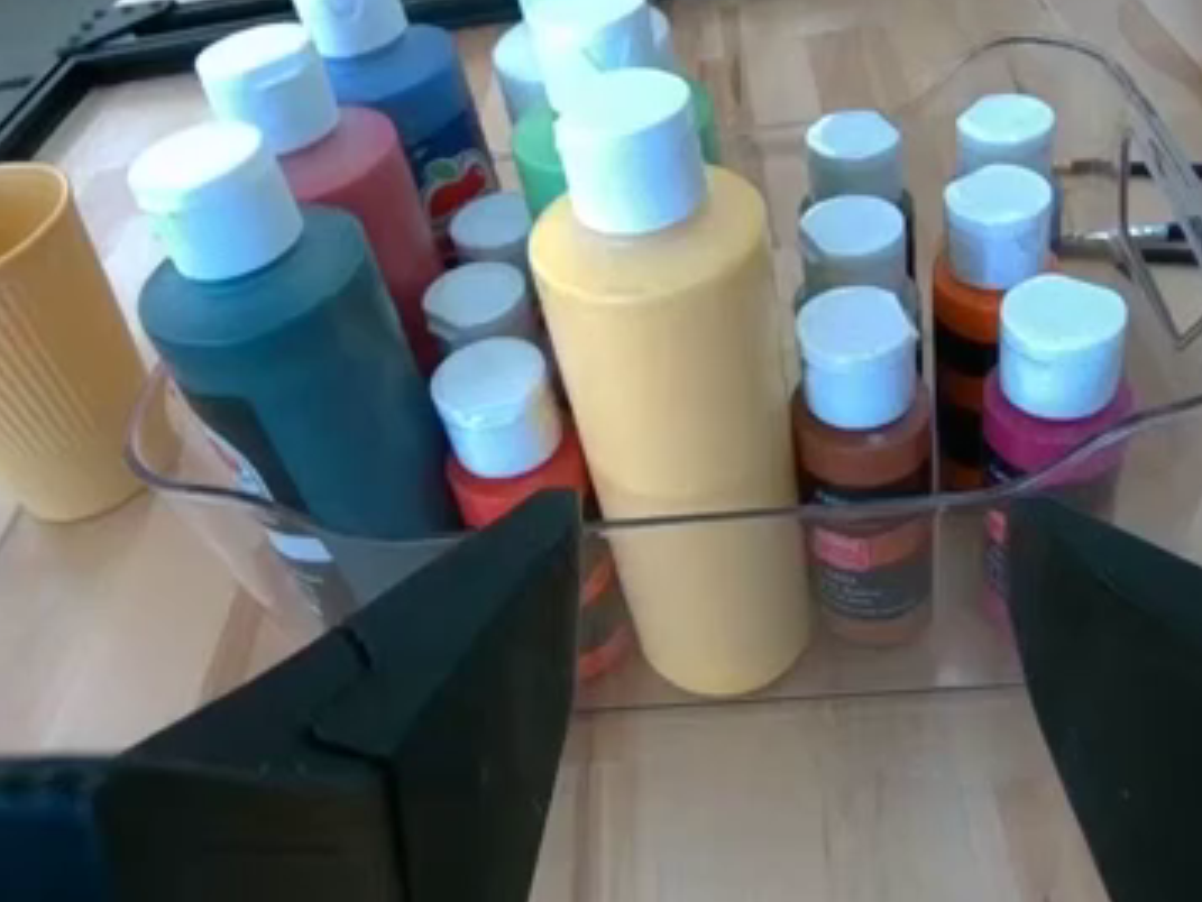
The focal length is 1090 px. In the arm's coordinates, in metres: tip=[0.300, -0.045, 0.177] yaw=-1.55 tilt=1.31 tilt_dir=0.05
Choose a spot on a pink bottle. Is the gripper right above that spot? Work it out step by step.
Pink bottle: pixel (264, 79)
Where the gripper would land: below the image
Gap right in the image ≈ -0.111 m
Gap up in the image ≈ 0.159 m
Image right, in the arm's axes = (cos(yaw), sin(yaw)) = (cos(-1.55), sin(-1.55)) = (0.021, -1.000)
Image up, in the arm's axes = (-sin(yaw), cos(yaw)) = (1.000, 0.021)
Move = gap right · image right + gap up · image up = -0.111 · (0.021, -1.000) + 0.159 · (1.000, 0.021) = (0.157, 0.114) m
Target = tip + move = (0.300, -0.045) + (0.157, 0.114) = (0.457, 0.069) m
Distance to move = √(0.157² + 0.114²) = 0.194 m
Lined up (within 0.02 m)? 0.194 ≥ 0.02, so no
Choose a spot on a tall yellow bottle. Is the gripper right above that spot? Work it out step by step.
Tall yellow bottle: pixel (654, 270)
Where the gripper would land: below the image
Gap right in the image ≈ -0.022 m
Gap up in the image ≈ 0.097 m
Image right, in the arm's axes = (cos(yaw), sin(yaw)) = (cos(-1.55), sin(-1.55)) = (0.021, -1.000)
Image up, in the arm's axes = (-sin(yaw), cos(yaw)) = (1.000, 0.021)
Move = gap right · image right + gap up · image up = -0.022 · (0.021, -1.000) + 0.097 · (1.000, 0.021) = (0.097, 0.024) m
Target = tip + move = (0.300, -0.045) + (0.097, 0.024) = (0.397, -0.021) m
Distance to move = √(0.097² + 0.024²) = 0.100 m
Lined up (within 0.02 m)? 0.100 ≥ 0.02, so no
